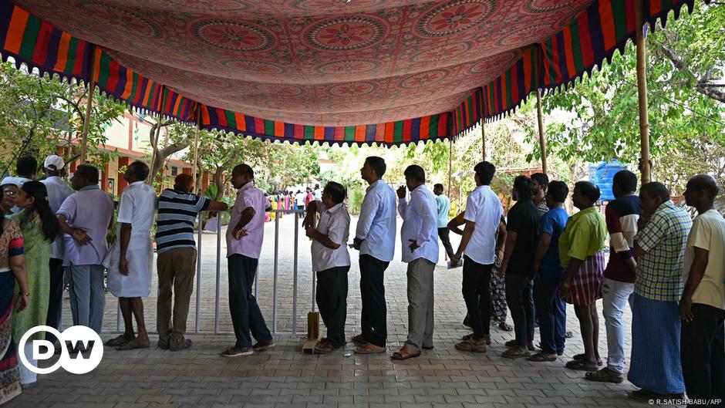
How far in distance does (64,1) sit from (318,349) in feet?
11.7

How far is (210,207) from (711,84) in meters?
9.42

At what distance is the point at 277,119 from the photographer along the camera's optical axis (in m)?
9.43

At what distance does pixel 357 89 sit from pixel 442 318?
3067 millimetres

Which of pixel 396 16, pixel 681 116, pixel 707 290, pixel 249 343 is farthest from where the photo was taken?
pixel 681 116

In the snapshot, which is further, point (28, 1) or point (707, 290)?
point (28, 1)

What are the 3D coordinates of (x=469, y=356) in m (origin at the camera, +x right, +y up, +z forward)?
(1.00, -1.43, 5.02)

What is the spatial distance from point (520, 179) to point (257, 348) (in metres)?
2.98

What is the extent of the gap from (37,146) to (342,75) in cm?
517

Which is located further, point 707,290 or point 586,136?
point 586,136

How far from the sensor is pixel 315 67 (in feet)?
17.7

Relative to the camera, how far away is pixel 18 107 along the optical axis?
7910 mm

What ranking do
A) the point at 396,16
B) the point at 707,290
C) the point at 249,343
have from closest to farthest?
1. the point at 707,290
2. the point at 396,16
3. the point at 249,343

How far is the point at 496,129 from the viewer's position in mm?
19281

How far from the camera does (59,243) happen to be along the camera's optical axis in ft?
16.0

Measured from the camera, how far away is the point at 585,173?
61.5 ft

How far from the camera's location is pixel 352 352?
5.12 metres

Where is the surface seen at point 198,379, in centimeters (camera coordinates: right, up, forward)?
(-131, -140, 428)

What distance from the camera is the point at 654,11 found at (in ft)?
12.0

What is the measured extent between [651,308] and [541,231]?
1.26 m

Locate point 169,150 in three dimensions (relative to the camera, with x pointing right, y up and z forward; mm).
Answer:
(-5092, 1403, 14125)

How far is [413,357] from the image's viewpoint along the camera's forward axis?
16.3 feet

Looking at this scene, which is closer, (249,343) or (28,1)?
(28,1)
